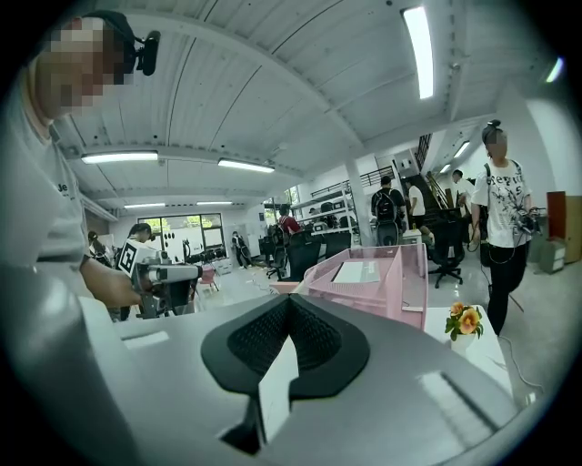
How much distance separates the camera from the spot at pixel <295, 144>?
261.7 cm.
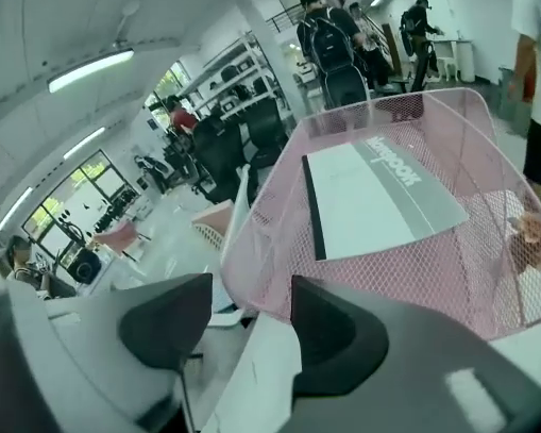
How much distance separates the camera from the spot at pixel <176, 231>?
251.7 cm.
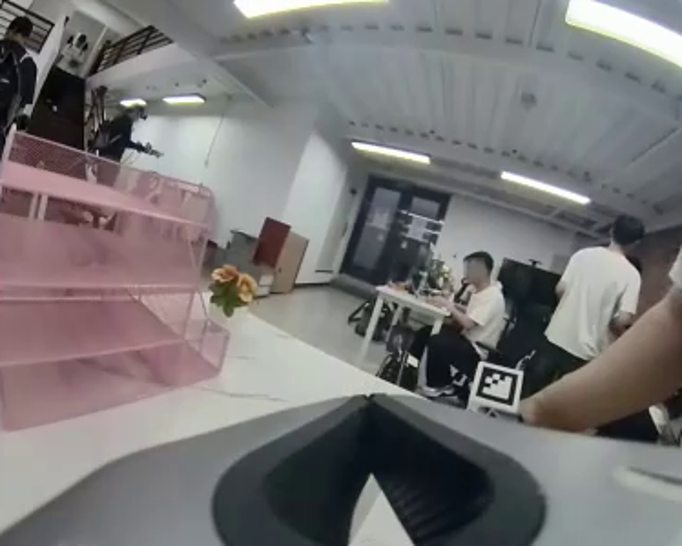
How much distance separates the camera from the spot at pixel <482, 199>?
441.3 cm.
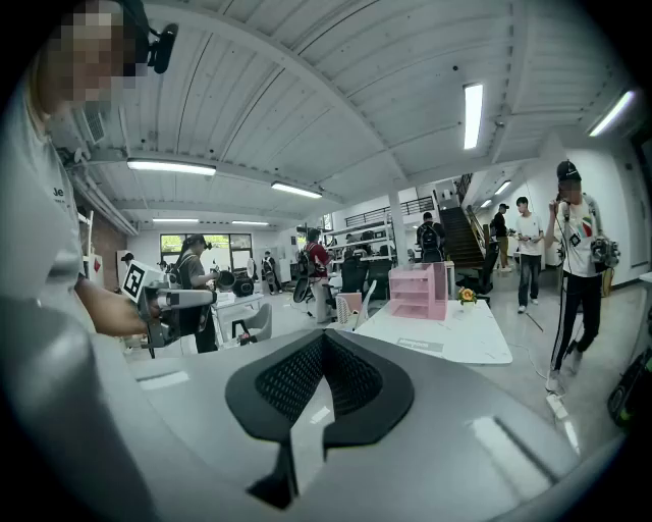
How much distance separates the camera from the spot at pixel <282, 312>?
350.4 cm.
